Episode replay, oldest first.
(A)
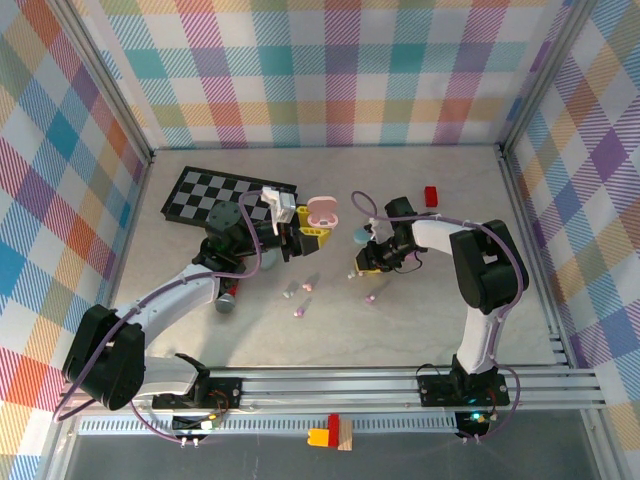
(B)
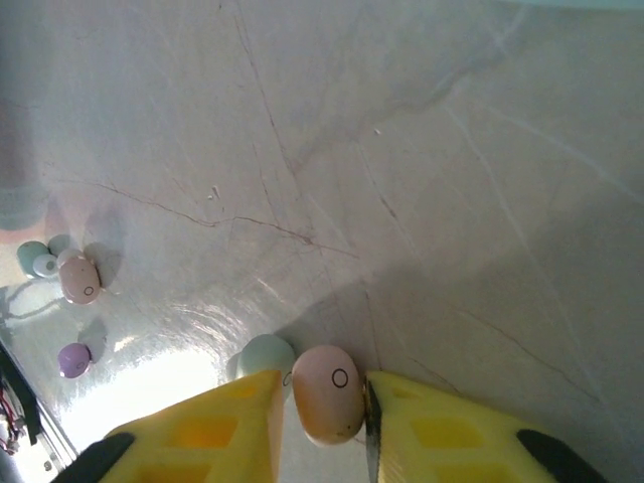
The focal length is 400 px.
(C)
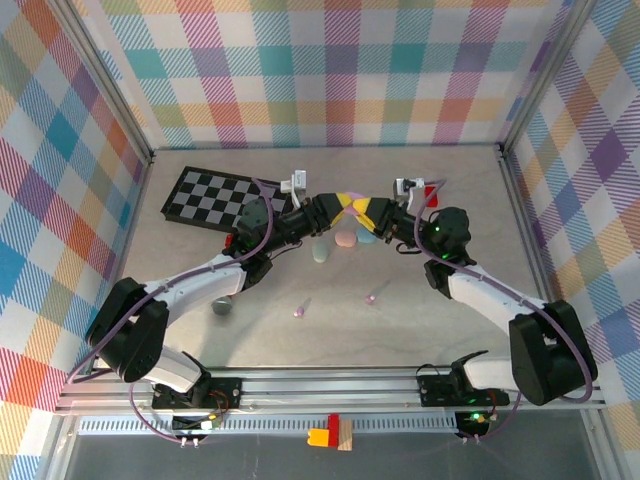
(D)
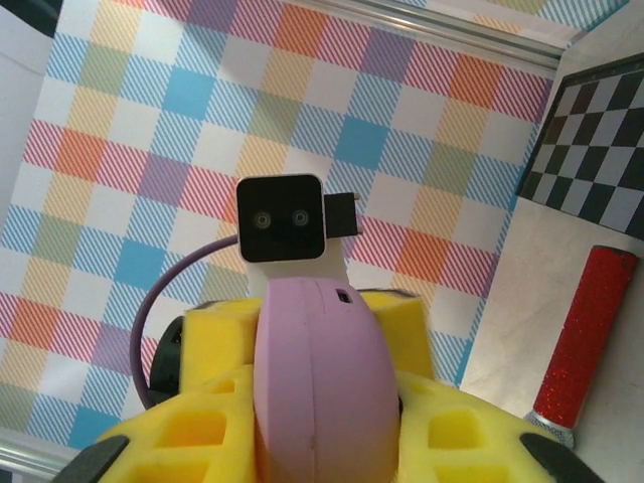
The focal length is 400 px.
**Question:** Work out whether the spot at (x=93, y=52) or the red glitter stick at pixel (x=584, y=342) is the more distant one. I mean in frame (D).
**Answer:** the spot at (x=93, y=52)

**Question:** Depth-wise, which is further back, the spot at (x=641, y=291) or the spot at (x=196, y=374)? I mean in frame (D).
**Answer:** the spot at (x=641, y=291)

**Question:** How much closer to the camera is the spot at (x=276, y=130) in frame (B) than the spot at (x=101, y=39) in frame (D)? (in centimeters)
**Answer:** 67.4 cm

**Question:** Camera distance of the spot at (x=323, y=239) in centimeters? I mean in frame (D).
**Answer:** 18.7 cm

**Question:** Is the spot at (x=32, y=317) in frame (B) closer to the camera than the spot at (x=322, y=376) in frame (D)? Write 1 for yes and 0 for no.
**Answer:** 0

